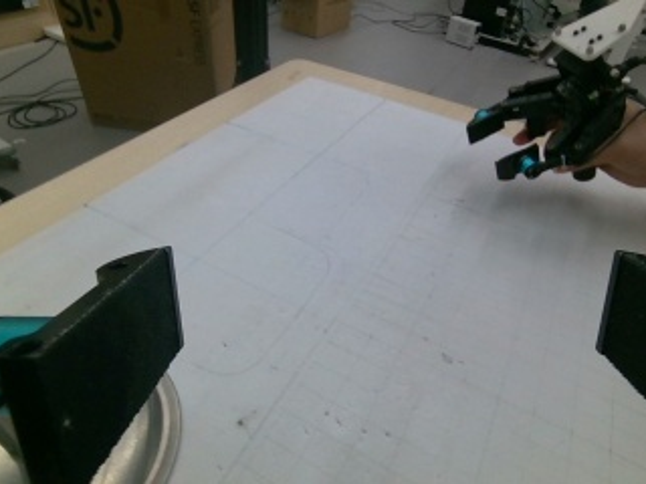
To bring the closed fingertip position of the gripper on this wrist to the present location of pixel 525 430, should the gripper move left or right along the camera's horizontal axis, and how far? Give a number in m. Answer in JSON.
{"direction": "right", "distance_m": 0.113}

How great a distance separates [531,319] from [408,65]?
2.393 meters

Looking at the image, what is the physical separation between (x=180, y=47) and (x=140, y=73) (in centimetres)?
19.5

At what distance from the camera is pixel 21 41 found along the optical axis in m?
2.232

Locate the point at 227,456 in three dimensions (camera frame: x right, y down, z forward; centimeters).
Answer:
(-5.4, 12.1, 24.9)

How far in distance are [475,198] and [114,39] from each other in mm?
1475

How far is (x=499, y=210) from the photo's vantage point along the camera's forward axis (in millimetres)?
448

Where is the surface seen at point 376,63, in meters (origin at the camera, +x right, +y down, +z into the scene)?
(0.301, -0.998, 2.430)

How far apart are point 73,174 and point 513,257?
43.0cm

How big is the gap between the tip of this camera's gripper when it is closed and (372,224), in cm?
30.6

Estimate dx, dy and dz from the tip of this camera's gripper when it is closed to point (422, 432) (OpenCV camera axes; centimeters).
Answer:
(4.6, 11.0, 15.3)

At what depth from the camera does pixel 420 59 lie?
2.552 meters

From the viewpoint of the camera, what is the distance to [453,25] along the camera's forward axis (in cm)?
278.3

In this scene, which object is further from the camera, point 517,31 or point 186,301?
point 517,31

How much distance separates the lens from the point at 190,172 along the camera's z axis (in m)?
0.457

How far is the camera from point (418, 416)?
0.274 m

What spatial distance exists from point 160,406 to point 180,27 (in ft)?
4.727

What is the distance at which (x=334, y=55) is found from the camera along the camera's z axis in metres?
2.478

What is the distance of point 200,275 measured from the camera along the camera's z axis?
35.1 cm

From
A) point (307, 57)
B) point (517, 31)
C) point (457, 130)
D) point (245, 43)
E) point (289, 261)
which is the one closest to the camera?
point (289, 261)

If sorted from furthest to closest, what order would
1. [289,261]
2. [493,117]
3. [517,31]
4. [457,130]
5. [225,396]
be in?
[517,31], [457,130], [493,117], [289,261], [225,396]

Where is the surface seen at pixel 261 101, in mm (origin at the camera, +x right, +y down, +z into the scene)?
(-87, -199, 627)

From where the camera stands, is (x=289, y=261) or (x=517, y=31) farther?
(x=517, y=31)

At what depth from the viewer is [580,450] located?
0.860 ft

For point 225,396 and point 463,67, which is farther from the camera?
point 463,67

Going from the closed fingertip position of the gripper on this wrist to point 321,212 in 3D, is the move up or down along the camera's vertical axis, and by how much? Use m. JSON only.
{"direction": "up", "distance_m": 0.036}

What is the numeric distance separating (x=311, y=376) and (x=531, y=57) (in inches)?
121.51
